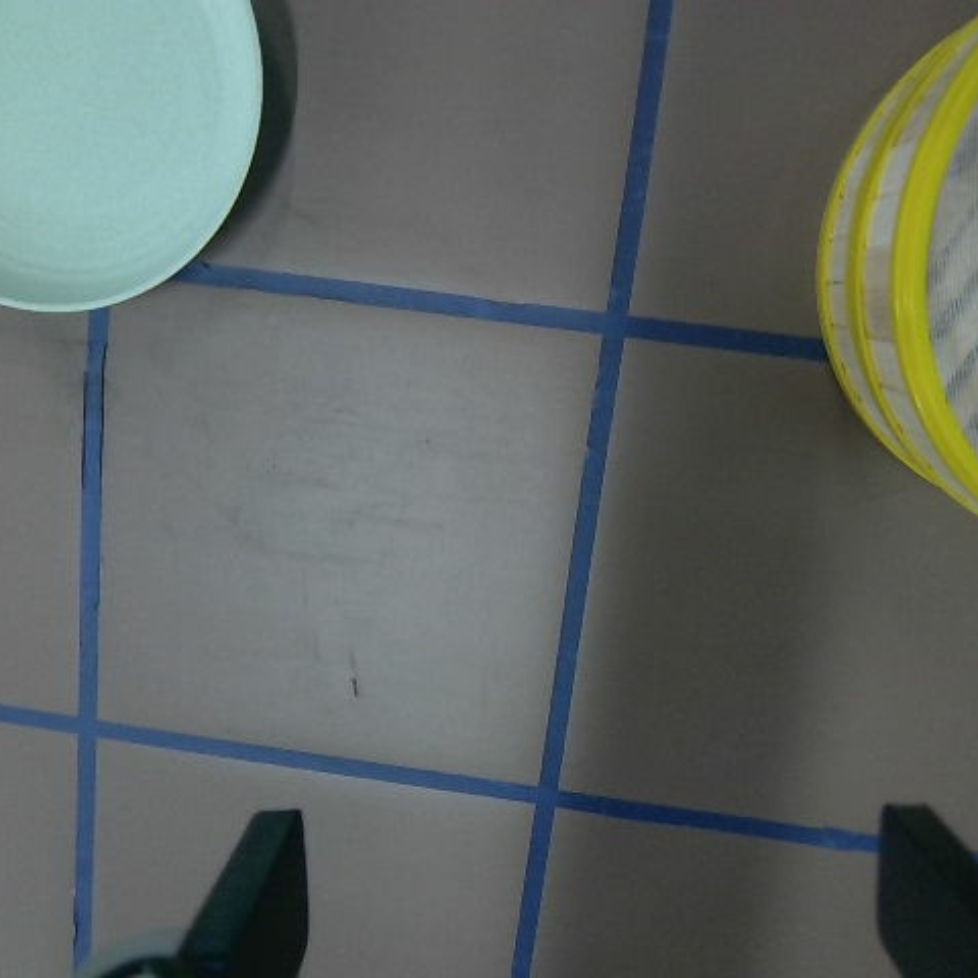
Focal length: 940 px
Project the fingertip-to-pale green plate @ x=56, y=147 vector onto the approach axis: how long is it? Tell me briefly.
11.3 inches from the fingertips.

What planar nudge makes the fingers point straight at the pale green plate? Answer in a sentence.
Shift it 8.7 inches to the left and 7.3 inches up.

